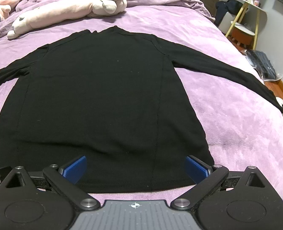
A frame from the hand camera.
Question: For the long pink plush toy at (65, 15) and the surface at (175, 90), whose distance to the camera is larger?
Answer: The long pink plush toy at (65, 15)

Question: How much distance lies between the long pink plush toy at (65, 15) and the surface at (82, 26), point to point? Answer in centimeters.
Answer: 14.7 cm

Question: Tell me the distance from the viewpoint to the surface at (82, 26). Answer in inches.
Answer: 23.1 in

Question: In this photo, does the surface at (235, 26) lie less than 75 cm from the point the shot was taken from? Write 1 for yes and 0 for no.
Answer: 0

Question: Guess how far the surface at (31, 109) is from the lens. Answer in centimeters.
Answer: 28.5 cm

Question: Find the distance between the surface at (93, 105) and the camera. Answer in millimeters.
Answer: 300 mm

